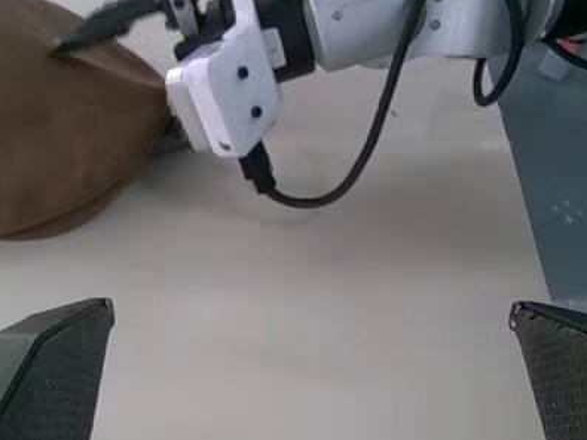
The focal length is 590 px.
The distance between the lens and the spot at pixel (3, 385) is 2.5 in.
The distance between the lens and the spot at pixel (482, 195) is 14.6 in.
The distance between the lens and the spot at pixel (467, 207) is 14.3 in.
The distance between the lens and the spot at pixel (186, 161) is 14.2 in.
